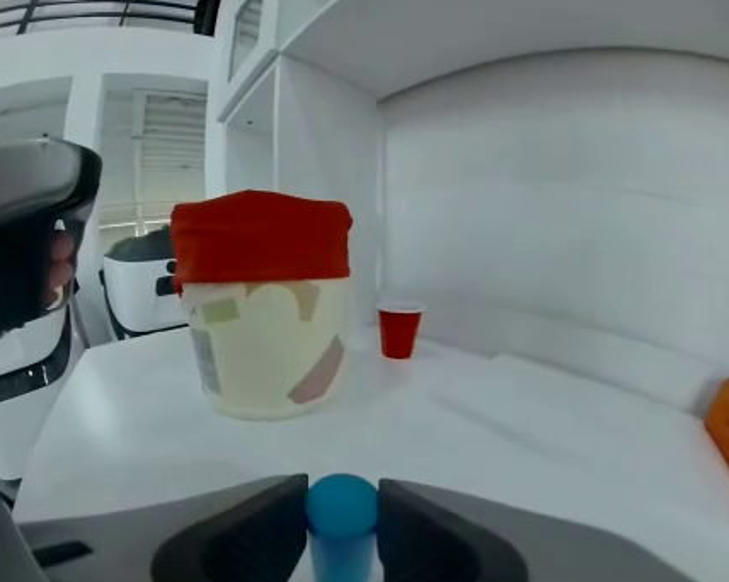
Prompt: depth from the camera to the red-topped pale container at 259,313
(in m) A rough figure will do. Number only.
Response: 0.19

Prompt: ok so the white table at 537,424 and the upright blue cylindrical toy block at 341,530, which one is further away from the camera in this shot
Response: white table

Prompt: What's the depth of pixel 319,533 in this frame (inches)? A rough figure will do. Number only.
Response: 3

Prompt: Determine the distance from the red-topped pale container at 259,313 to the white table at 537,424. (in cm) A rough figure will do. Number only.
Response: 26

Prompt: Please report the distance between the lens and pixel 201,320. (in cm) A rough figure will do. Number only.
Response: 19

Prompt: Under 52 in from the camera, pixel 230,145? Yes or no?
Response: yes

